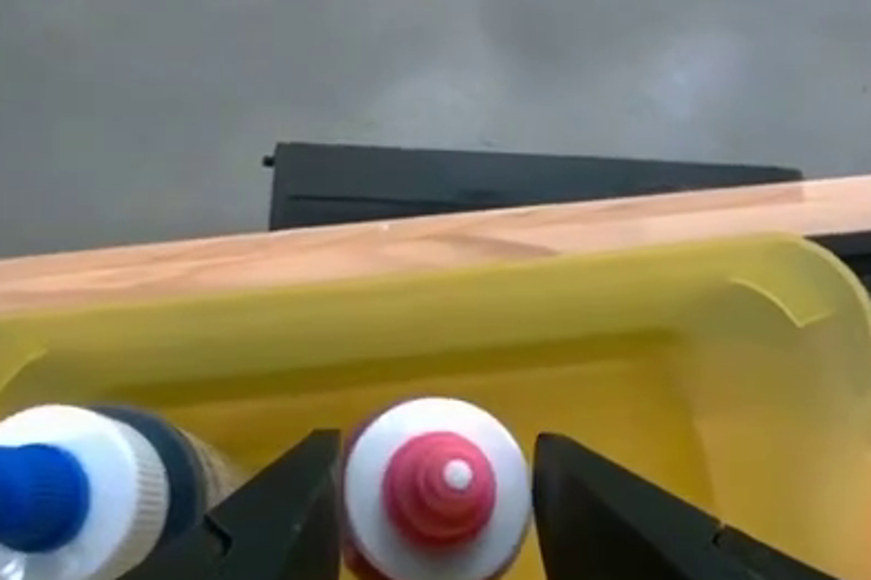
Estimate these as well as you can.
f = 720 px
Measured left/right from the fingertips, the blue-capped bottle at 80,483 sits 51 mm left.
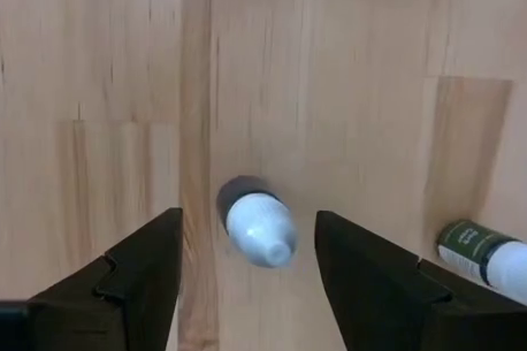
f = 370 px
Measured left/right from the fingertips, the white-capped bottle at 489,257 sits 77 mm right.
